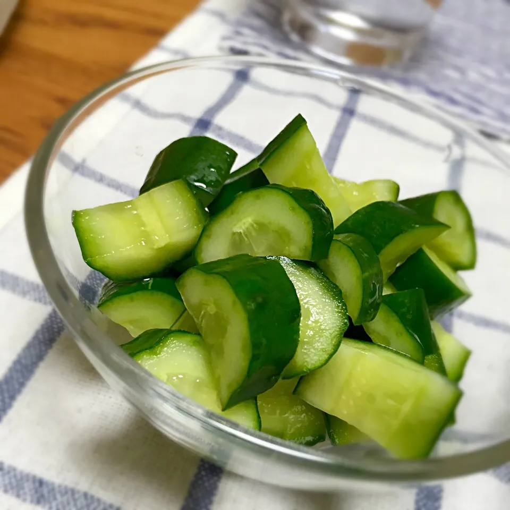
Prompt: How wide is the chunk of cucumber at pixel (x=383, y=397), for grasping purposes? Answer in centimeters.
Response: Something like 1.7 centimeters.

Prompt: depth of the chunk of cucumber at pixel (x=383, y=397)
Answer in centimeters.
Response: It's 16.8 centimeters away.

